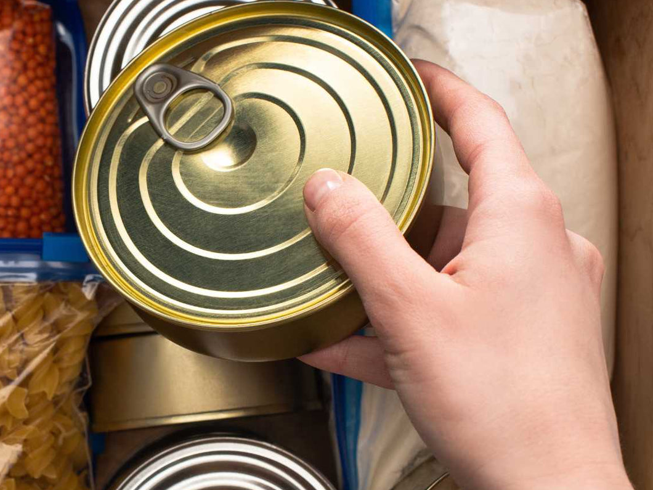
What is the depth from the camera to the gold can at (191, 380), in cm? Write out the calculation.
Edge pixels: (90, 403), (316, 378)
Physical span across the line of sight ≈ 6.7 cm
Span in the image = √((316 − 90)² + (403 − 378)²) = 227 px
Focal length ≈ 2220 px
Distance from the camera = focal length × physical span / span in the image = 2220 × 6.7 / 227 = 65.5 cm
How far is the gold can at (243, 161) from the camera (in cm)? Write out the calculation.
Edge pixels: (72, 180), (429, 180)
Physical span across the line of sight ≈ 9.2 cm
Span in the image = 429 − 72 = 357 px
Distance from the camera = focal length × physical span / span in the image = 2220 × 9.2 / 357 = 57.2 cm
